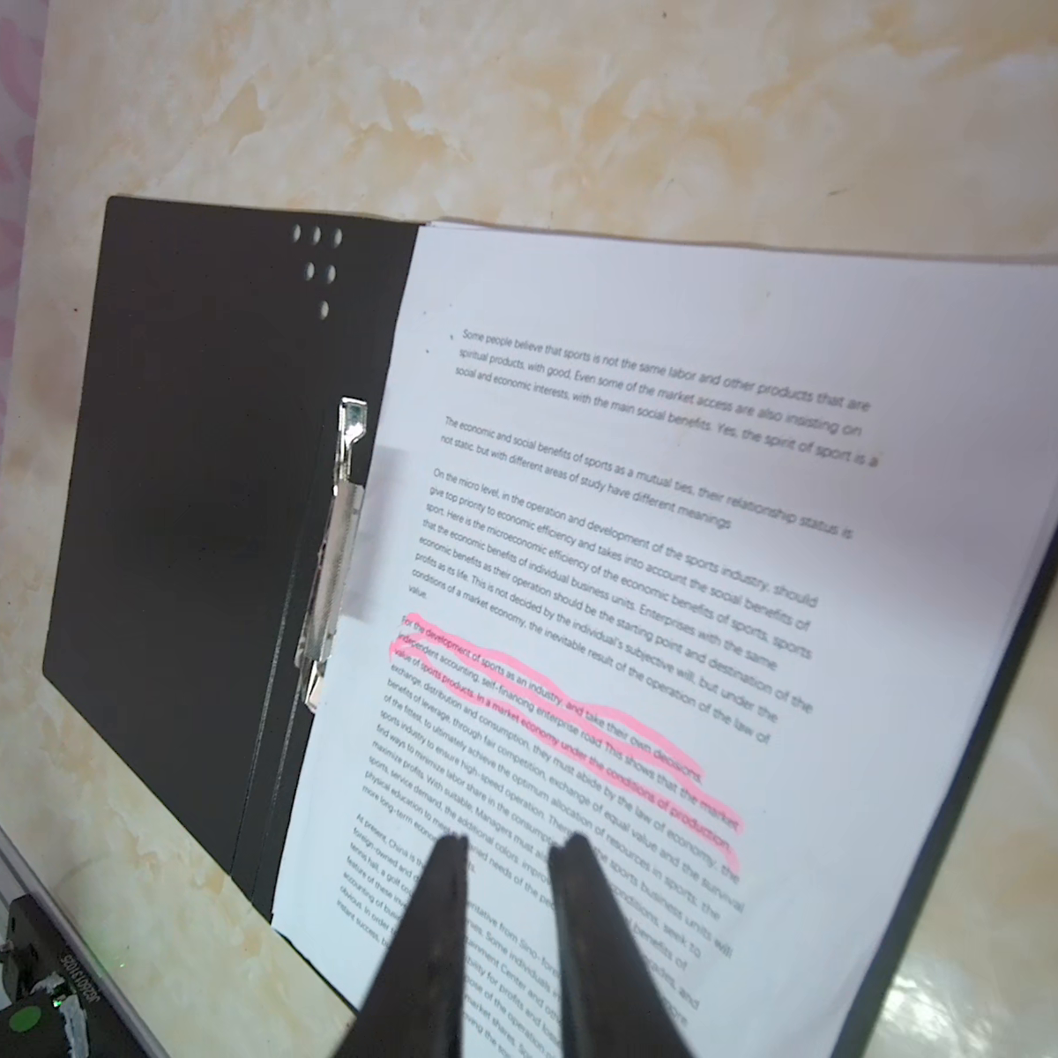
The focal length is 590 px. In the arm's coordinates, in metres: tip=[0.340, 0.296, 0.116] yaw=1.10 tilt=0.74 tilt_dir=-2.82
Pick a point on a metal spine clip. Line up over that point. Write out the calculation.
Metal spine clip: pixel (350, 416)
Spot straight below the gripper: (682, 713)
Gap right in the picture: about -0.142 m
Gap up in the picture: about 0.102 m
Picture right, in the arm's axes = (cos(yaw), sin(yaw)) = (cos(1.10), sin(1.10)) = (0.454, 0.891)
Picture up, in the arm's axes = (-sin(yaw), cos(yaw)) = (-0.891, 0.454)
Move = gap right * picture right + gap up * picture up = -0.142 * (0.454, 0.891) + 0.102 * (-0.891, 0.454) = (-0.155, -0.080) m
Goal = tip + move = (0.340, 0.296) + (-0.155, -0.080) = (0.185, 0.216) m
Length of the move = sqrt((-0.155)^2 + (-0.080)^2) = 0.174 m
Lined up before the move (within 0.02 m)? 0.174 >= 0.02, so no
